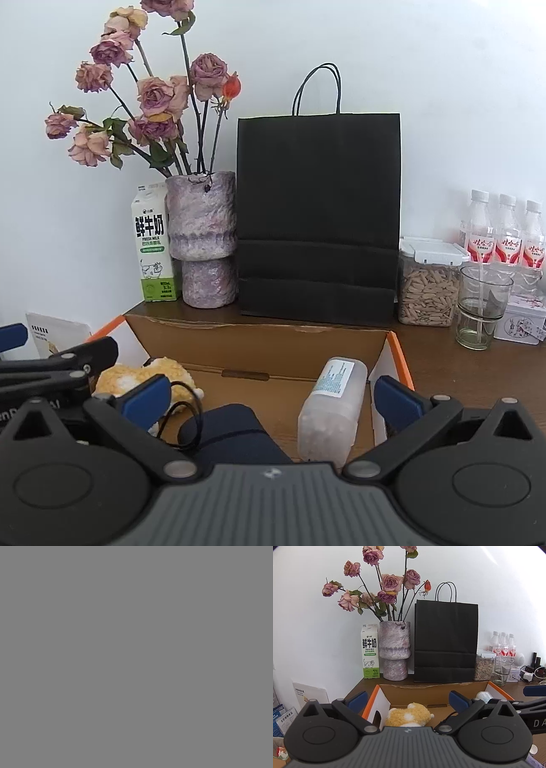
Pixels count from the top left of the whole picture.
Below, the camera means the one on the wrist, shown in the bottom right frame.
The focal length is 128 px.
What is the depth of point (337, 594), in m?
0.550
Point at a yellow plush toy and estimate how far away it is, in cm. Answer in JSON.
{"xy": [409, 715], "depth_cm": 22.7}
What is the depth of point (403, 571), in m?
0.504
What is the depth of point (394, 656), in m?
0.482
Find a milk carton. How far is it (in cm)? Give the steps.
Location: (370, 652)
Opposite edges: (369, 624), (371, 678)
Apparent span = sqrt((371 - 369)^2 + (678 - 624)^2) = 54 px
Physical span: about 23.3 cm
Depth = focal length * physical span / apparent span = 128 * 23.3 / 54 = 55.2 cm
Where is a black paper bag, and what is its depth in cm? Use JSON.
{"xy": [445, 641], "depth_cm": 47.5}
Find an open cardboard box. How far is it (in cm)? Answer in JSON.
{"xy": [426, 694], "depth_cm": 33.5}
